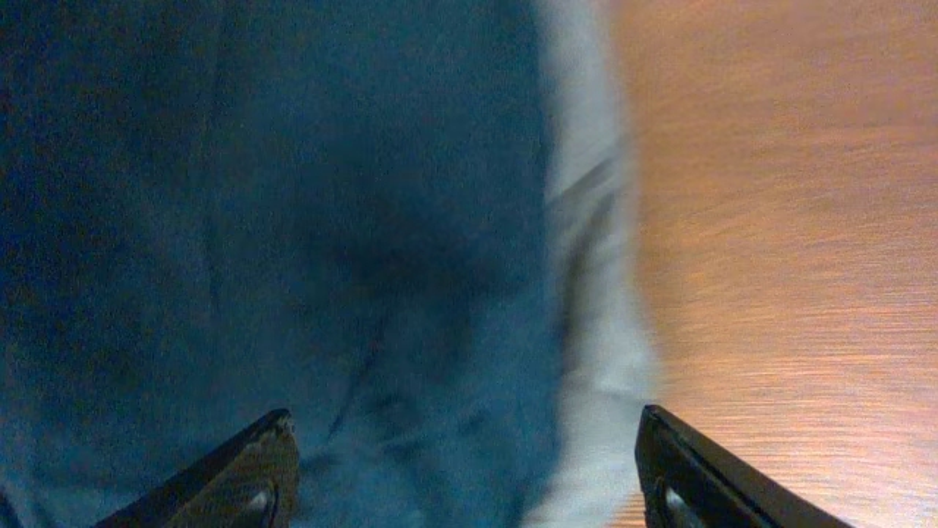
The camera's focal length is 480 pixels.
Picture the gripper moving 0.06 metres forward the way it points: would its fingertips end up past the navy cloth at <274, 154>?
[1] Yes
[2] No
[2] No
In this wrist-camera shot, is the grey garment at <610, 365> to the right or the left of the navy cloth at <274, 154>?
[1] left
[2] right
[2] right
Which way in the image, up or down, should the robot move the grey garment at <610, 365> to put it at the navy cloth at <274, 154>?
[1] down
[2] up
[2] up
